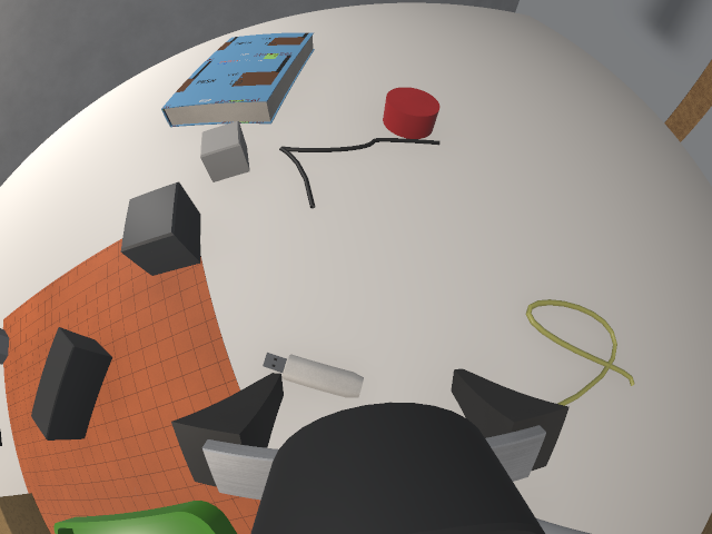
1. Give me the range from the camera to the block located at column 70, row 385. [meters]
0.102
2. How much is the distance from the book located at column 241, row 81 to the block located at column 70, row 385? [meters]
0.282
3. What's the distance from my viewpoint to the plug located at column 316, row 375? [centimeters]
13.7
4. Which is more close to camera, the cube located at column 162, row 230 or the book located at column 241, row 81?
cube
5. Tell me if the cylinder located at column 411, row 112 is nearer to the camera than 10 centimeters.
No
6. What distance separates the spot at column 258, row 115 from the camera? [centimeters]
22.1
